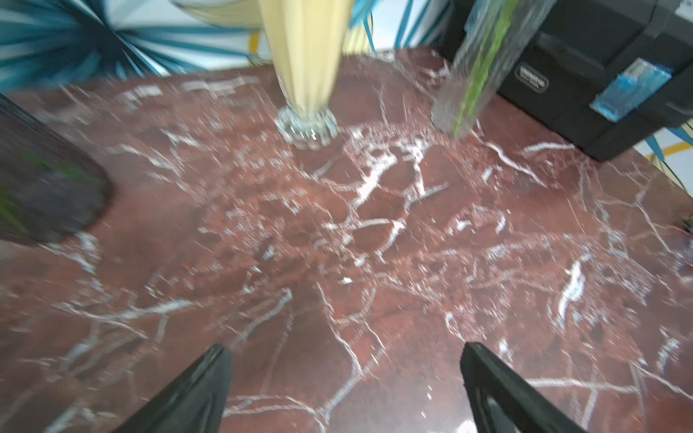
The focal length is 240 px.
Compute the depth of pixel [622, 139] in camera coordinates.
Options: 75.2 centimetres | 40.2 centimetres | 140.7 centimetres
40.2 centimetres
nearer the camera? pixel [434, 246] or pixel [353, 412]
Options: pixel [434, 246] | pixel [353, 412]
pixel [353, 412]
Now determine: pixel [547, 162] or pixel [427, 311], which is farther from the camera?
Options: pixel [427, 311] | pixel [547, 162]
pixel [547, 162]
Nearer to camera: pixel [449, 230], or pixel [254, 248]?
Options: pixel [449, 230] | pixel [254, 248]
pixel [254, 248]
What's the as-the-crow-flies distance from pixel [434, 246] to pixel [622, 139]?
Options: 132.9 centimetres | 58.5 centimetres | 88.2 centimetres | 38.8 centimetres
38.8 centimetres
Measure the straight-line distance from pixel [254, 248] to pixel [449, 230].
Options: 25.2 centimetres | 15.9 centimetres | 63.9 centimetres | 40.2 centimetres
25.2 centimetres
